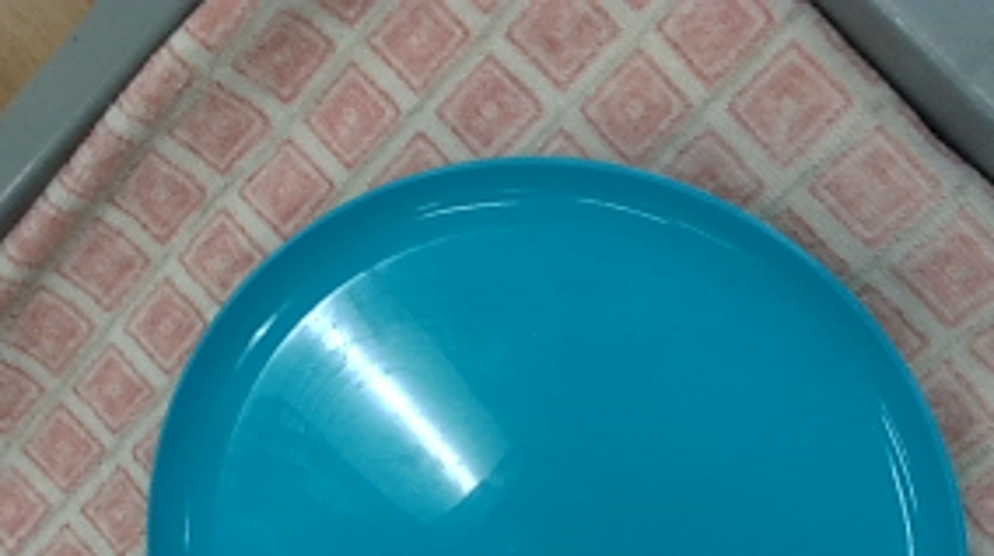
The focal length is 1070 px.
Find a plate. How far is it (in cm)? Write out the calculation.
Location: (558, 519)
Edge pixels: (152, 500), (957, 500)
Apparent size = 957 - 152 = 805 px
Actual size ≈ 17.3 cm
Distance from the camera = focal length × actual size / apparent size = 1070 × 17.3 / 805 = 23.0 cm
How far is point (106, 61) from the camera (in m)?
0.230
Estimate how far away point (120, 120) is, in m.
0.233
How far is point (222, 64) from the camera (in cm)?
23.3
